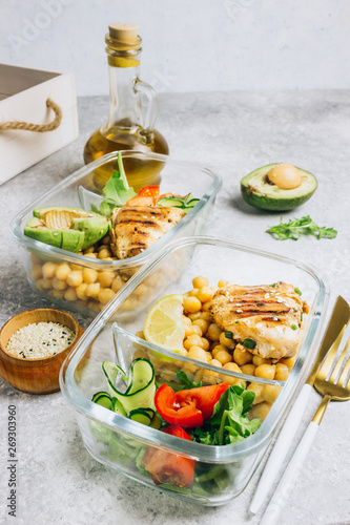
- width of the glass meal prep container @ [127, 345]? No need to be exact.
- 17 cm
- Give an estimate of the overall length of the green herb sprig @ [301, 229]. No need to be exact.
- 8 cm
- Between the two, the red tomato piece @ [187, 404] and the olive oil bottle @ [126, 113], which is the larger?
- the olive oil bottle
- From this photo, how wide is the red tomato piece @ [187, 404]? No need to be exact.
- 3 cm
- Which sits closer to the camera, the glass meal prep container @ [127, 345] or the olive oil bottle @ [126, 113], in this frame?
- the glass meal prep container
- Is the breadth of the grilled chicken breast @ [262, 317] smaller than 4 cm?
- no
